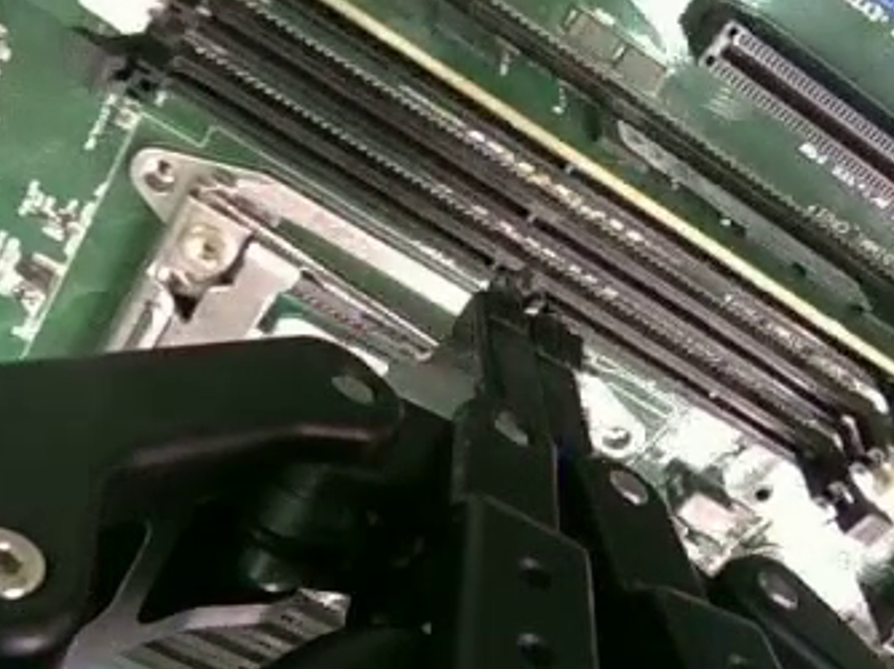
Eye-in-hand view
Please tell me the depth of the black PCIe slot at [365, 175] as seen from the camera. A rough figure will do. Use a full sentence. The camera's distance to the black PCIe slot at [365, 175] comes out to 169 mm.
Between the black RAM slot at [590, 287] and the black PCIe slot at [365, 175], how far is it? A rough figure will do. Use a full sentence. Going straight from the black PCIe slot at [365, 175] to the black RAM slot at [590, 287] covers 43 mm.
